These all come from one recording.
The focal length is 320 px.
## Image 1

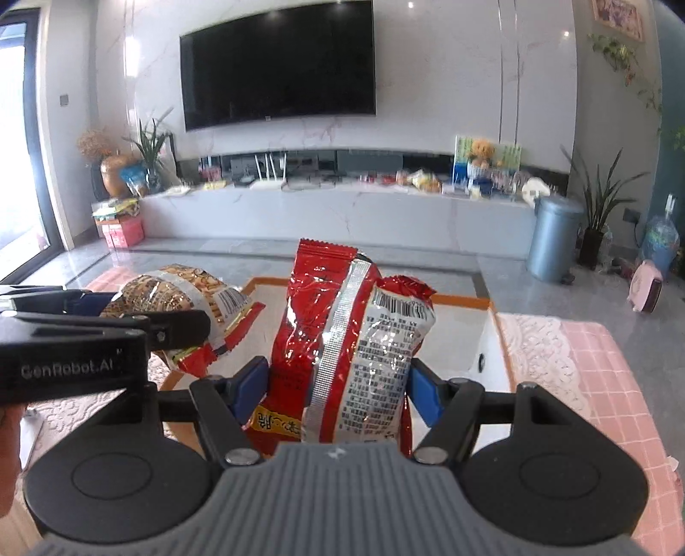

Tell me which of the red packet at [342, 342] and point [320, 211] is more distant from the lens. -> Point [320, 211].
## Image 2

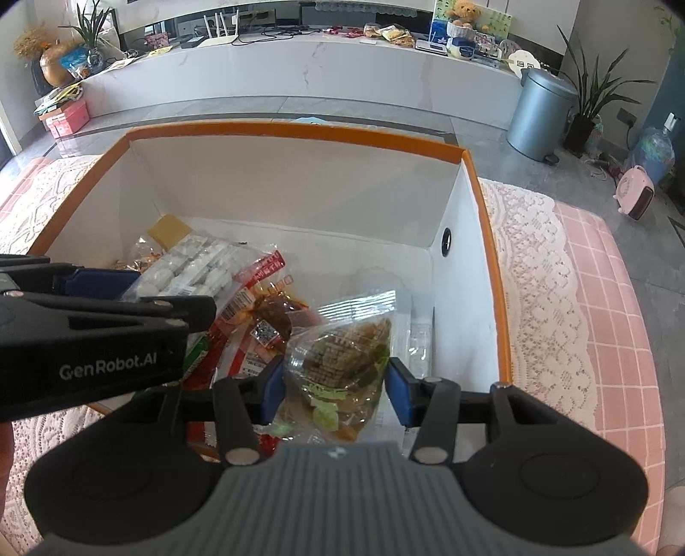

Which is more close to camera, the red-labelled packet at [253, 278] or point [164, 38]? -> The red-labelled packet at [253, 278].
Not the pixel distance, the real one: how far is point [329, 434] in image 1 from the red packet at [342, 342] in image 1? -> Approx. 0.038 meters.
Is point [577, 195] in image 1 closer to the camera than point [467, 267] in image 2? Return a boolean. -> False
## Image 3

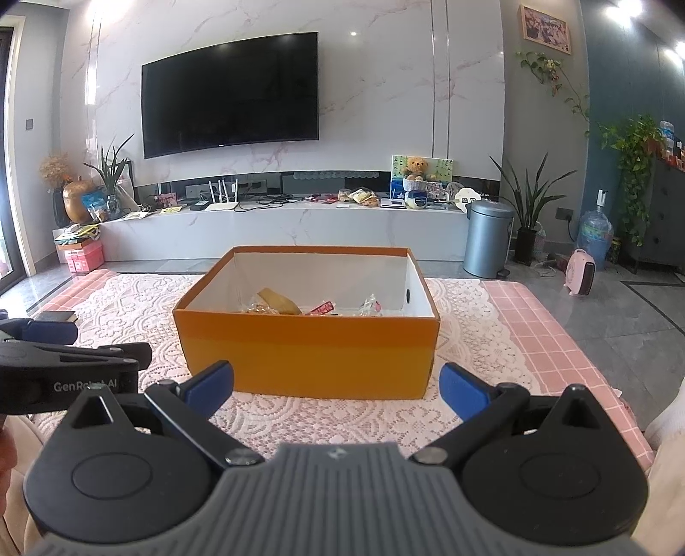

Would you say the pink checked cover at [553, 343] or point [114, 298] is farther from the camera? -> Point [114, 298].
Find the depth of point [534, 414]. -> Approx. 0.078 meters.
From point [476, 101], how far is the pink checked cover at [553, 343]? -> Approx. 1.773 meters.
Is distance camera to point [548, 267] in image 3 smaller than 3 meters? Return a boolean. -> True
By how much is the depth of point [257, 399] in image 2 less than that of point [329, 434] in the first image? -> 0.026 meters.
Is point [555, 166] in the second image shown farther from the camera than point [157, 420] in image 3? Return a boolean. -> True
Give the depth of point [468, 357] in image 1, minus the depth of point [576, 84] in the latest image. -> -1.042 meters.
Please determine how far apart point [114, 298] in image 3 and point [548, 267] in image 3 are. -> Approx. 2.220 meters.
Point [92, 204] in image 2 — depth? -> Approx. 0.198 meters.
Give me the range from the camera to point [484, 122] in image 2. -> Approx. 1.275 meters.
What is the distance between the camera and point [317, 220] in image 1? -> Approx. 1.697 meters.
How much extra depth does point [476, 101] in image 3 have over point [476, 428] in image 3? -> Approx. 1.542 meters.
